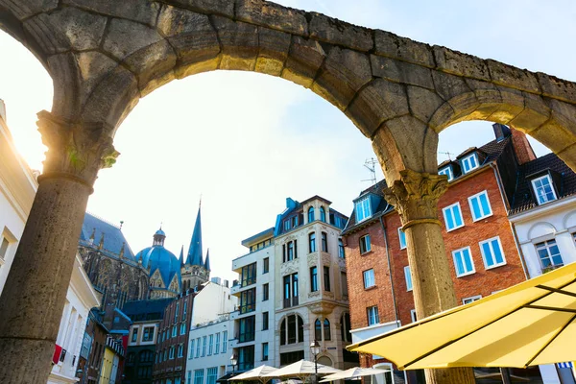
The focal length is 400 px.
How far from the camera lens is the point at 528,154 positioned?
19.8 meters

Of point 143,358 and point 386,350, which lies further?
point 143,358

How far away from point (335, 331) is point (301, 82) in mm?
22538

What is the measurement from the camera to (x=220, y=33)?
5.20 meters

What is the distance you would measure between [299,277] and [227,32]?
24.3 m

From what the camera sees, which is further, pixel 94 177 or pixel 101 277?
pixel 101 277

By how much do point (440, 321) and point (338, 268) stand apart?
2567 centimetres

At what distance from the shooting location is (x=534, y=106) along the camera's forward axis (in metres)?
6.59

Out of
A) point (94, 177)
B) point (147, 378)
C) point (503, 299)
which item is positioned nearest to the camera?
point (503, 299)

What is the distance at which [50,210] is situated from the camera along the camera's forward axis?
3.56 metres

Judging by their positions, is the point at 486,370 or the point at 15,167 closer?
the point at 15,167

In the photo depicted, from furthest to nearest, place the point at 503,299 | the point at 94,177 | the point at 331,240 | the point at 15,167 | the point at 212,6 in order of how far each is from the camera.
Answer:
1. the point at 331,240
2. the point at 15,167
3. the point at 212,6
4. the point at 94,177
5. the point at 503,299

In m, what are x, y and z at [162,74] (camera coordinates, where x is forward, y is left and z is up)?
(4.94, 1.54, 1.45)

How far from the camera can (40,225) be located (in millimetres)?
3486

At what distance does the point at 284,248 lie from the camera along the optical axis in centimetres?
3048

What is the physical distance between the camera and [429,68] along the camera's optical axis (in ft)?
20.3

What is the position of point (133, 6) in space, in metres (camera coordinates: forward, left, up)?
(4.95, 1.90, 2.29)

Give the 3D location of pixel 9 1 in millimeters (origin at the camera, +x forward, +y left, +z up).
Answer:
(4367, 3036, 2075)

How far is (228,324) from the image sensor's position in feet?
114

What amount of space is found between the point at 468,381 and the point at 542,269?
42.4ft

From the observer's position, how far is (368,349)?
318 centimetres

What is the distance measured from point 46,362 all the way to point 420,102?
531 cm

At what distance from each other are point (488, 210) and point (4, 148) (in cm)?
1682
